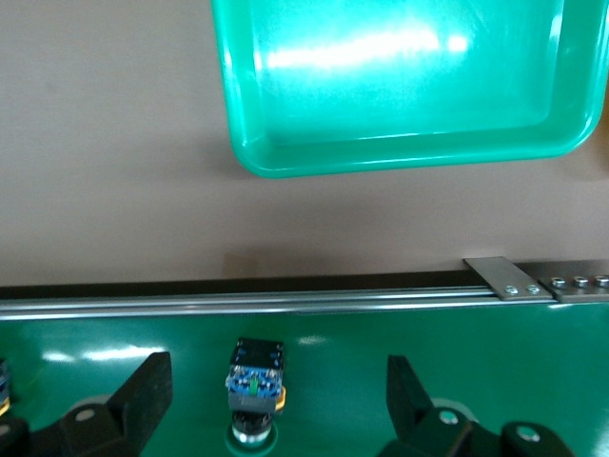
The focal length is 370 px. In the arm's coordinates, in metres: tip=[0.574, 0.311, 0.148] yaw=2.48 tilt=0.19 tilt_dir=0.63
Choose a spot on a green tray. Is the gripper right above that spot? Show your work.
Green tray: at (339, 86)
Where the gripper would land: (301, 247)
Gap right in the image ~ 0.030 m
Gap up in the image ~ 0.126 m
Image right, in the arm's axes = (cos(yaw), sin(yaw)) = (cos(2.48), sin(2.48)) = (-0.789, 0.614)
Image up, in the arm's axes = (-sin(yaw), cos(yaw)) = (-0.614, -0.789)
Move = gap right * image right + gap up * image up = 0.030 * (-0.789, 0.614) + 0.126 * (-0.614, -0.789) = (-0.101, -0.081) m
Goal = tip + move = (0.574, 0.311) + (-0.101, -0.081) = (0.473, 0.230) m
Distance to move = sqrt((-0.101)**2 + (-0.081)**2) = 0.129 m
Lined up (within 0.02 m)? 0.129 >= 0.02, so no
